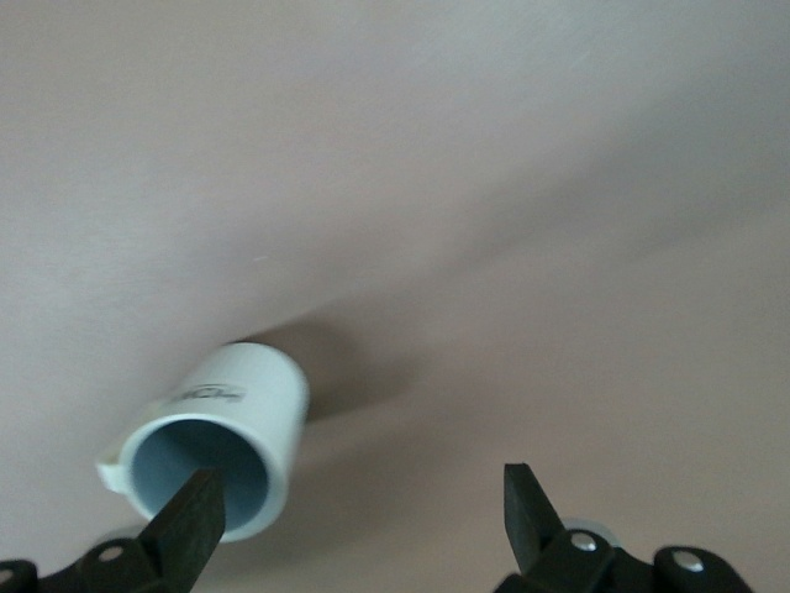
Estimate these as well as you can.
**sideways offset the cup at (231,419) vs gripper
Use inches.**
left 2.5 in

